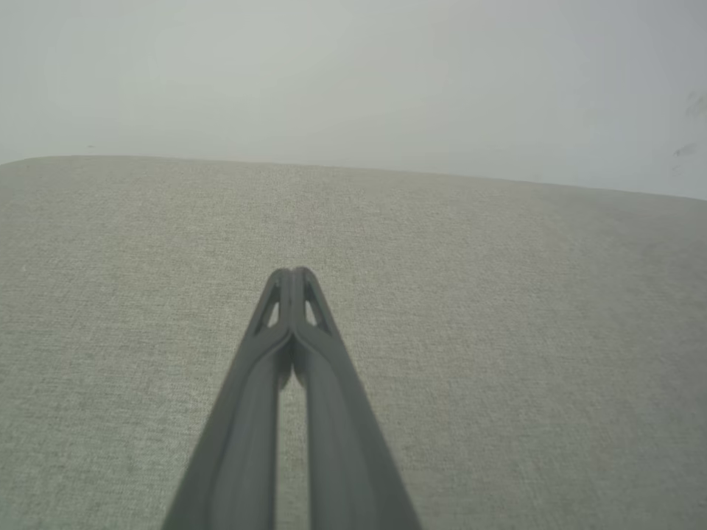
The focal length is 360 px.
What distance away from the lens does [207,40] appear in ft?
1.744

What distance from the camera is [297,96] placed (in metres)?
0.596

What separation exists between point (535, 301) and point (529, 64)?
50.4 centimetres

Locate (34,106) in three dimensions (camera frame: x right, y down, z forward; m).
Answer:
(-0.581, -0.292, 0.564)

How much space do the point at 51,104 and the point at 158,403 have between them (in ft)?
2.277

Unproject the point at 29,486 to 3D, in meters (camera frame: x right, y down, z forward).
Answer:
(-0.145, 0.101, 0.140)

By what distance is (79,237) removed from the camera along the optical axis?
26.9 centimetres

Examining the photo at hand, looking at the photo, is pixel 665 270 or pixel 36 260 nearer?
pixel 36 260

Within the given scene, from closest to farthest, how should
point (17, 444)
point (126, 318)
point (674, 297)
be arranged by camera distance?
point (17, 444), point (126, 318), point (674, 297)

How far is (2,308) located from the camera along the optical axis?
0.203m

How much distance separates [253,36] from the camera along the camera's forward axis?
0.535 metres

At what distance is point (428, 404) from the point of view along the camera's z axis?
0.207m

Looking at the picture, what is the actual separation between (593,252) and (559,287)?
0.273 feet

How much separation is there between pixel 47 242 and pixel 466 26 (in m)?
0.629

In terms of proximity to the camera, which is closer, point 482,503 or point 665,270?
point 482,503

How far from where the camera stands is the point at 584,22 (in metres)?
0.578

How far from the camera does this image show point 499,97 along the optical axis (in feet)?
2.082

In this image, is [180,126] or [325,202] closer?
[325,202]

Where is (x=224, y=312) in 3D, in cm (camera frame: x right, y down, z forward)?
(-8.5, 3.1, 22.9)

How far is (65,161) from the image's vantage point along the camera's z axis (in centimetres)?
40.4

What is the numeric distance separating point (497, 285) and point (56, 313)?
0.313 meters

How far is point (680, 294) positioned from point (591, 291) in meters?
0.084

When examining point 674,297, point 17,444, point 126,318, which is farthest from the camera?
point 674,297
